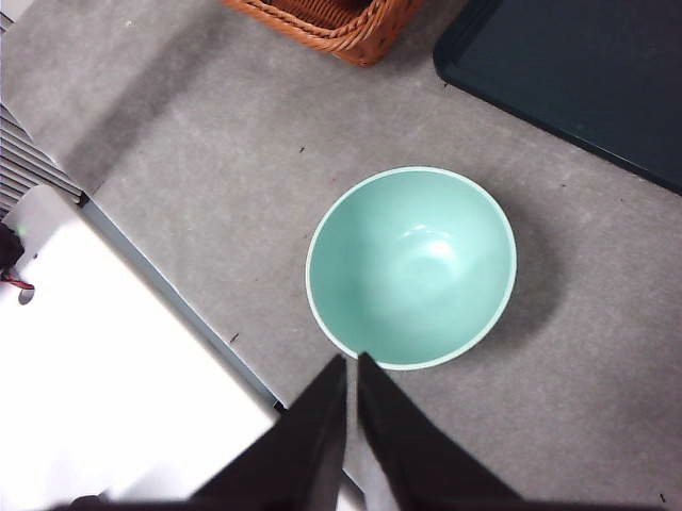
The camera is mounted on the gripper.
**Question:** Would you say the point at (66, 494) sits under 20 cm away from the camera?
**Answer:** No.

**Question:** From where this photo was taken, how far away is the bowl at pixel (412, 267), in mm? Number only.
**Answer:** 324

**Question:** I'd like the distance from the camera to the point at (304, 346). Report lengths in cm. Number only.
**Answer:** 33.5

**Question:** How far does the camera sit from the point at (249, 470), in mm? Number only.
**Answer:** 73

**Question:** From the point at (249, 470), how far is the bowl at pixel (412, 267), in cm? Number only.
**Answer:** 25.8

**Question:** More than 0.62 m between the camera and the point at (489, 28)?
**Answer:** No.

